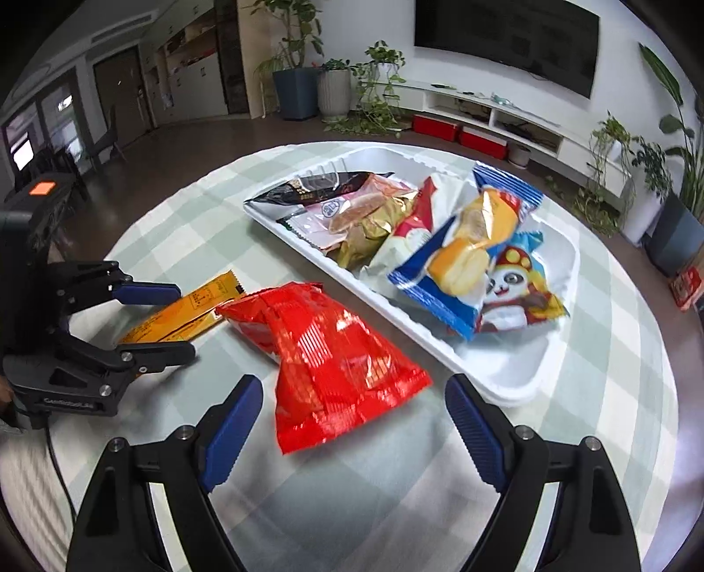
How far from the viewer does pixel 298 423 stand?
4.16 inches

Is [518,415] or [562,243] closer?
[518,415]

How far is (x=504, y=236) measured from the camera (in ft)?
0.466

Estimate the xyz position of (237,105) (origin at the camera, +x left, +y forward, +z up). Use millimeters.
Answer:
(1354, 2293, 2343)

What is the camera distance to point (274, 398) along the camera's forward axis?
14.9cm

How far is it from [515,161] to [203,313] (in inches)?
81.91

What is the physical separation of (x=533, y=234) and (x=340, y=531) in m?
0.234

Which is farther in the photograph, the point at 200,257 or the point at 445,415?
the point at 200,257

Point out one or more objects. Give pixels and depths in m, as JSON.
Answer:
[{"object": "blue-wrapped cake", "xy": [467, 251], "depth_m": 0.142}, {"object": "red crinkly snack bag", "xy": [335, 357], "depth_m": 0.117}, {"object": "white tray", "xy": [519, 387], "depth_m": 0.117}, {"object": "panda pack", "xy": [515, 286], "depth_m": 0.146}]

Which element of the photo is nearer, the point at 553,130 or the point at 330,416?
the point at 330,416

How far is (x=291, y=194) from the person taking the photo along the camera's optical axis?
8.00 inches

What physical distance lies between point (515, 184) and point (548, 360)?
128 mm

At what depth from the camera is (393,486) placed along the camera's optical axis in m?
0.118

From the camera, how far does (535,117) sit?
1187 mm

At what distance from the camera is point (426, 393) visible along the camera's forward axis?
15.1 centimetres

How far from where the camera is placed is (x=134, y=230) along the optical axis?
0.263m

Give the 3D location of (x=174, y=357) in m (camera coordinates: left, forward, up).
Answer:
(0.115, 0.144, -0.034)

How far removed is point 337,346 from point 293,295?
0.036 m
